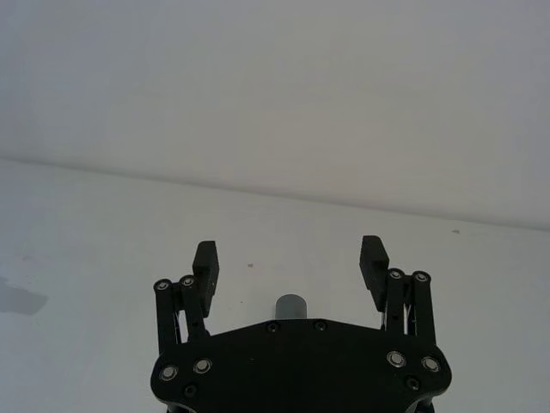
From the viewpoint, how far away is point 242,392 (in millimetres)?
93

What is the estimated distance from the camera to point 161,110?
1.433 feet

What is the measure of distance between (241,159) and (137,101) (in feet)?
0.508

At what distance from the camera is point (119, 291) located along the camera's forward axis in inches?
12.46

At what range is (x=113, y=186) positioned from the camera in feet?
1.555

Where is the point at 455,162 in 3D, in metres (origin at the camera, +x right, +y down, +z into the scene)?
(0.211, -0.052, 0.395)

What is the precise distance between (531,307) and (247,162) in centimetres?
34.7

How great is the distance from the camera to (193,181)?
492 millimetres

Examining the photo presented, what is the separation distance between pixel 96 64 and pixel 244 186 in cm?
24.1

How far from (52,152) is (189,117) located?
0.798 ft

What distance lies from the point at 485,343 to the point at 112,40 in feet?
1.636

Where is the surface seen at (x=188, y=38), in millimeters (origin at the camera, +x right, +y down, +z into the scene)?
(-99, -189, 376)

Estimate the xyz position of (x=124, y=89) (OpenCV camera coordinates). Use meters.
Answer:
(-0.196, -0.150, 0.431)

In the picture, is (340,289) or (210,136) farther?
(210,136)

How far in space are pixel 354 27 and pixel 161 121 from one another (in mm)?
265

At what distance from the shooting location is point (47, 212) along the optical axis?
1.365 ft

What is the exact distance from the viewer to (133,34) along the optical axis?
0.388m

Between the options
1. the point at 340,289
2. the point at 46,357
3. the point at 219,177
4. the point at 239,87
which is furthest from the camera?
the point at 219,177

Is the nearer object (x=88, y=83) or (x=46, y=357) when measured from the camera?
(x=46, y=357)

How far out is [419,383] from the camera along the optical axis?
0.315ft

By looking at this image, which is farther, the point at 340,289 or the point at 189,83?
the point at 189,83

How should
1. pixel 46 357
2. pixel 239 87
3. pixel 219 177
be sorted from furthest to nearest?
pixel 219 177, pixel 239 87, pixel 46 357

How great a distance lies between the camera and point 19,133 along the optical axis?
1.641 feet
